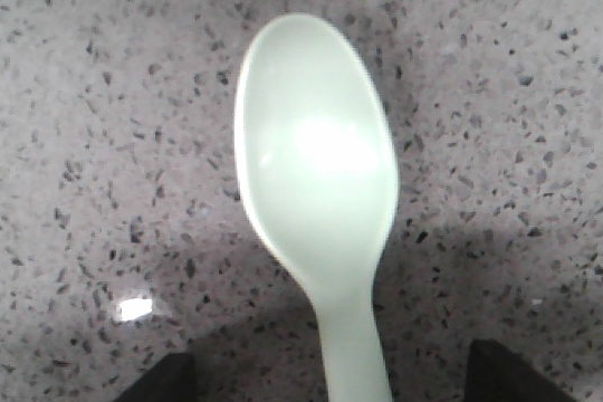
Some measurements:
Q: How much do I need to move up or down, in my own frame, to center the gripper on the spoon at (319, 201)?
A: up by 4 centimeters
Q: How far in the gripper's pointing direction does the spoon at (319, 201) lie beyond the fingertips?
A: 1 centimeter
